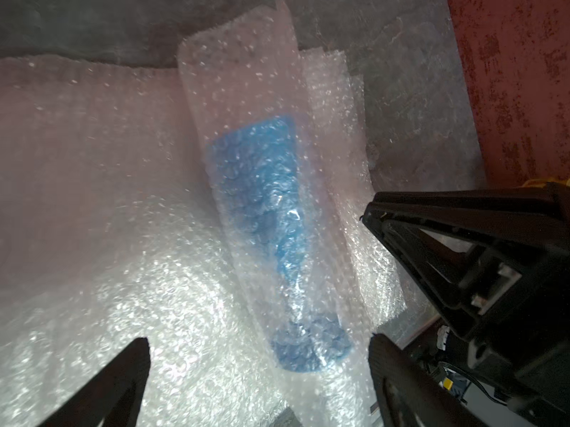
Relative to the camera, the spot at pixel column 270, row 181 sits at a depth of 6.5 inches.
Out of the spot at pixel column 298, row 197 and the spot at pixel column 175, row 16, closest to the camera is the spot at pixel column 298, row 197.
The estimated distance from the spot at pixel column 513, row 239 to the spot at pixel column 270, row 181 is 4.8 inches.
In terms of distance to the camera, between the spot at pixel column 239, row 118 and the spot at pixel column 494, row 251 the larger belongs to the spot at pixel column 239, row 118.
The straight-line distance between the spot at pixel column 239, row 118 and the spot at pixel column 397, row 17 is 17.0 inches.
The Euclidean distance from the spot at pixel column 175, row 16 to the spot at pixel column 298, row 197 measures 8.8 inches.
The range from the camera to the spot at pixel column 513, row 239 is 4.4 inches.
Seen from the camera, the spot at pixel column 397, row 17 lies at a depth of 16.9 inches.
